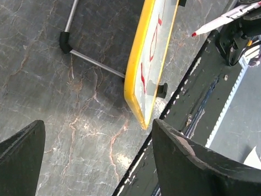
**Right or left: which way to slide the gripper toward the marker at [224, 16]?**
Right

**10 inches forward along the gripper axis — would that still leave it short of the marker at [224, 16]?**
No

